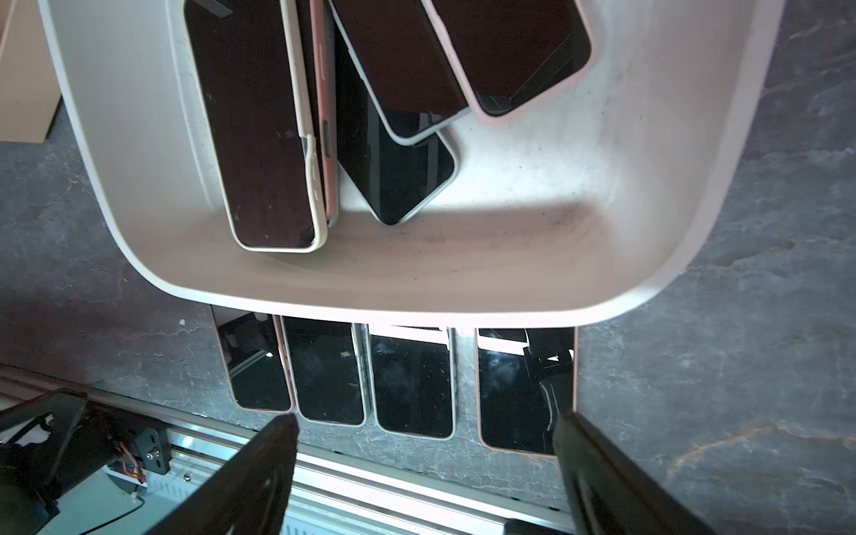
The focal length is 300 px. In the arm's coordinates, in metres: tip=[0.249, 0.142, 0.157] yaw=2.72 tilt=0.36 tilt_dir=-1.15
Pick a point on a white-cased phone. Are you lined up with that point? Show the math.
White-cased phone: at (260, 120)
Where the gripper would land: (475, 291)
Gap right in the picture ≈ -0.134 m
Gap up in the picture ≈ 0.111 m
Picture right, in the arm's axes = (cos(yaw), sin(yaw)) = (cos(2.72), sin(2.72)) = (-0.912, 0.409)
Picture up, in the arm's axes = (-sin(yaw), cos(yaw)) = (-0.409, -0.912)
Move = gap right * picture right + gap up * picture up = -0.134 * (-0.912, 0.409) + 0.111 * (-0.409, -0.912) = (0.077, -0.156) m
Target = tip + move = (0.249, 0.142) + (0.077, -0.156) = (0.326, -0.014) m
Distance to move = sqrt(0.077^2 + (-0.156)^2) = 0.174 m
Lined up (within 0.02 m)? 0.174 >= 0.02, so no
